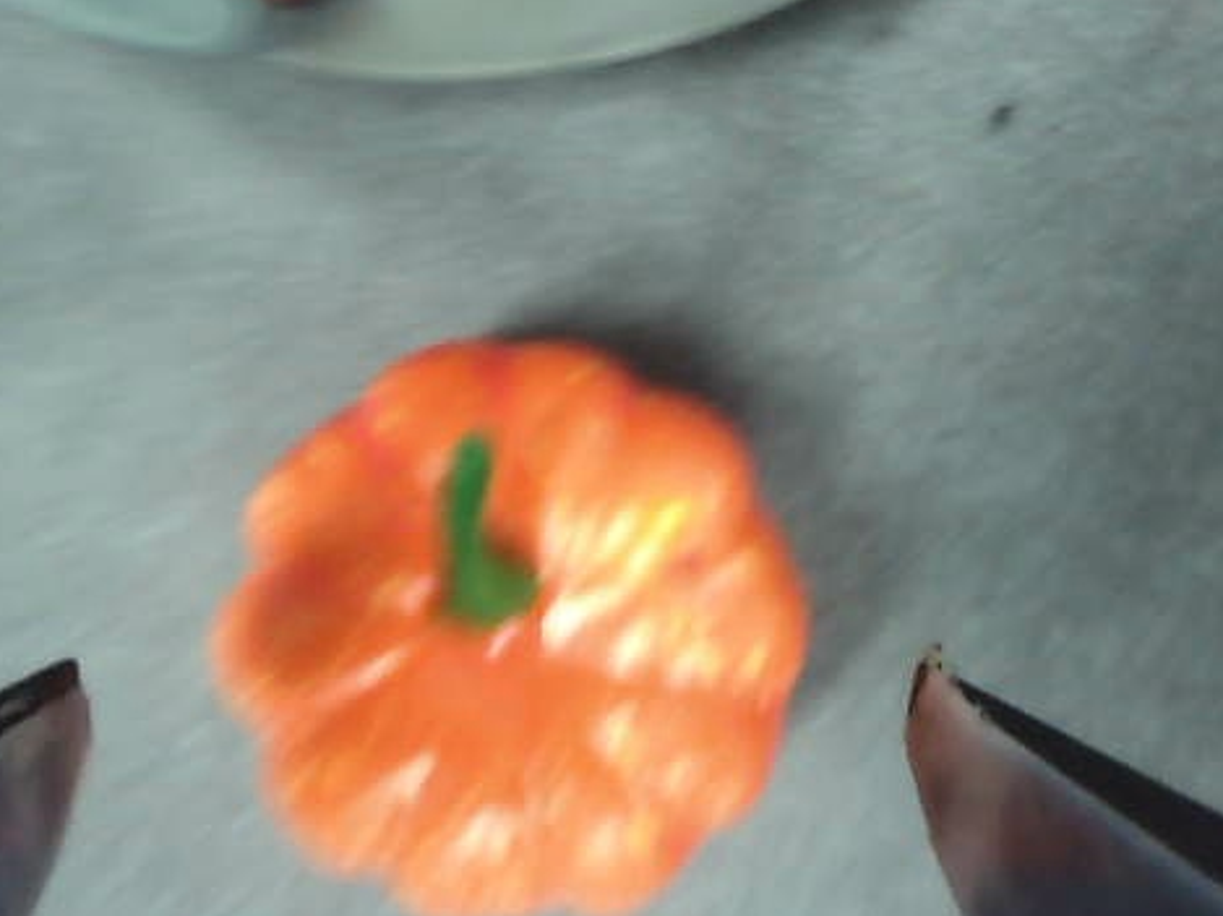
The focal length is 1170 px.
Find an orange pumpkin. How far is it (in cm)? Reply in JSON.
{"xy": [509, 645], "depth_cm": 15.1}
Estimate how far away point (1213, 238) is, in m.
0.19
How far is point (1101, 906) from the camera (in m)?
0.10
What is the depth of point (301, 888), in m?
0.20
